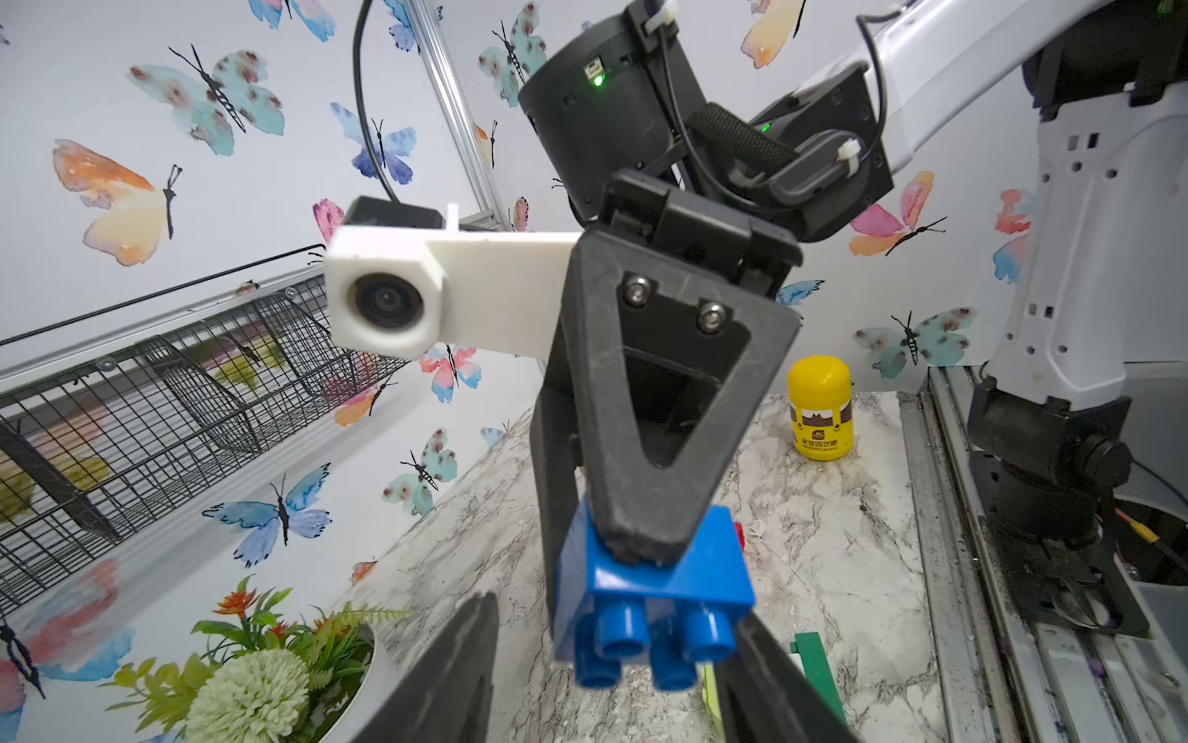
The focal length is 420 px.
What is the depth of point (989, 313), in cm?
58.5
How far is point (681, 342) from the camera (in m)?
0.101
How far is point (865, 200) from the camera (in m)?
0.179
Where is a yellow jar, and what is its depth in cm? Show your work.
Position in the image: (818, 378)
Edges: (816, 356), (826, 460)
Size in the image = √((826 − 816)² + (460 − 356)²) = 104 px
True size ≈ 12.8 cm
Distance = focal length × true size / size in the image = 420 × 12.8 / 104 = 51.7 cm
